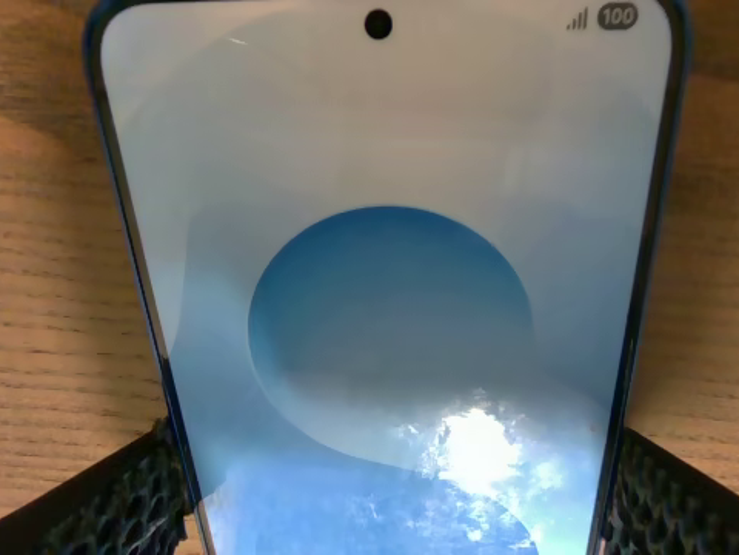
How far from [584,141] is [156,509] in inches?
3.59

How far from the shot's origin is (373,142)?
0.064 m

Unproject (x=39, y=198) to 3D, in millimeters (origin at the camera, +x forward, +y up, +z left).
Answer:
(81, 12, 52)

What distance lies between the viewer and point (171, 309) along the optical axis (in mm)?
76

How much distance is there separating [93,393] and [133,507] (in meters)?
0.024

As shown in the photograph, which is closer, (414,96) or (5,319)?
(414,96)

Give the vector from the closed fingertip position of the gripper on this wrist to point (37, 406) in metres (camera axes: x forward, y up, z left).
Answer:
(0.002, 0.010, 0.067)

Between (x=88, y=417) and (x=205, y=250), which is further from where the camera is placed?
(x=88, y=417)

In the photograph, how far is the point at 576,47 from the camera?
5.8 centimetres

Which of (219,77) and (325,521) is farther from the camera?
(325,521)

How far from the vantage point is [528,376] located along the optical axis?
77mm

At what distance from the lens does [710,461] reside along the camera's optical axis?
0.092m

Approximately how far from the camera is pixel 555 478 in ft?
0.276

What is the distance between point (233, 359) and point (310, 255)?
0.022 m

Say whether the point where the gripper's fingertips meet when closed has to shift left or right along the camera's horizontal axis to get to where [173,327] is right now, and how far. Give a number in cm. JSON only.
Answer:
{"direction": "left", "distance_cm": 3.4}

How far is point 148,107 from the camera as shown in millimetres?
65

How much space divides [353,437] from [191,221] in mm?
43

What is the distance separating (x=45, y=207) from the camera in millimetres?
81

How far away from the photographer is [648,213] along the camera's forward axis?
2.60 inches

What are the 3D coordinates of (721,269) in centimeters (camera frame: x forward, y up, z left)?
(7.8, 0.1, -5.7)

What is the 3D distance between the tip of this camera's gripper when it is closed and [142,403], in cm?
4.8

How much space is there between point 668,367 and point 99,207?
99 millimetres

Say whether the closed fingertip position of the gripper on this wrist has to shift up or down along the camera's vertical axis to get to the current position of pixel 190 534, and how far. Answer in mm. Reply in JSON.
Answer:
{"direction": "down", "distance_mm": 20}

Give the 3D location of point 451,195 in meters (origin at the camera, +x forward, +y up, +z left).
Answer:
(0.066, 0.011, -0.011)

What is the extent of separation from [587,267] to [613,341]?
1.3 centimetres
